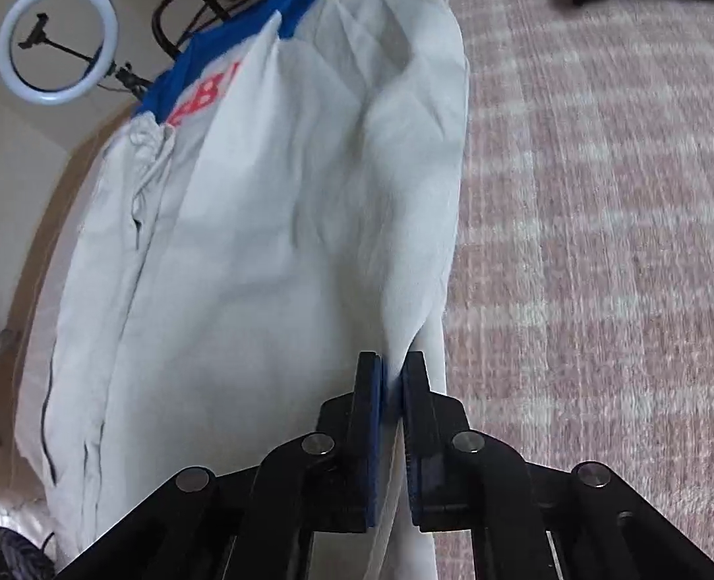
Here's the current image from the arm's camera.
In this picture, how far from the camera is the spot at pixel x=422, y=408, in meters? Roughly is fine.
0.10 meters
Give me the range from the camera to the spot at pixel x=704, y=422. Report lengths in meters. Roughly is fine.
0.10 meters
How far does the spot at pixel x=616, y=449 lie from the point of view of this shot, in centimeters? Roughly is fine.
11 centimeters
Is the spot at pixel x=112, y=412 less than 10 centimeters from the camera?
No
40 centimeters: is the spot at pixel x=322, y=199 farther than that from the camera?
No
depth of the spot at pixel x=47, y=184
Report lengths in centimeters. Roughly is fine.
207 centimeters
